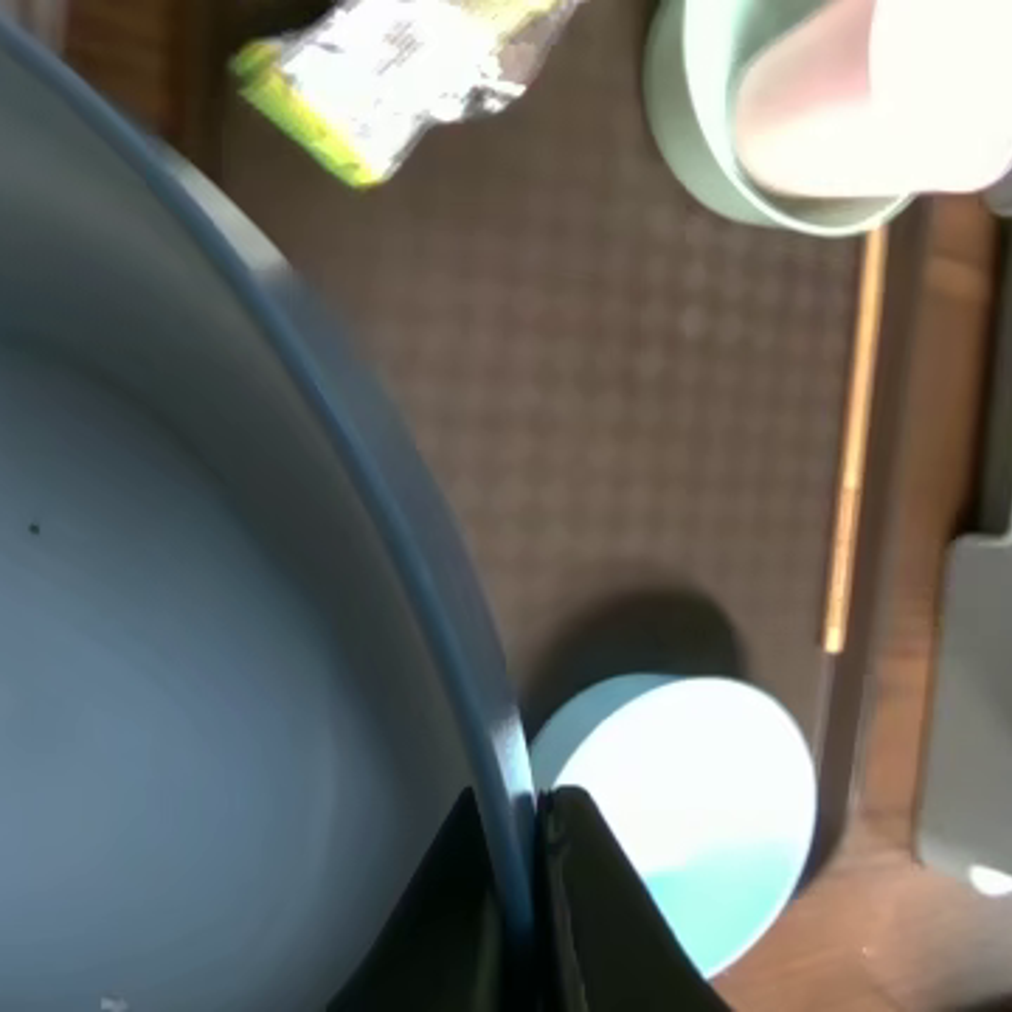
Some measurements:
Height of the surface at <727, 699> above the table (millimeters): 39
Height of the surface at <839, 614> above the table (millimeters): 0
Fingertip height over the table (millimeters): 226
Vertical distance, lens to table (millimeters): 309
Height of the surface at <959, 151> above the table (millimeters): 85
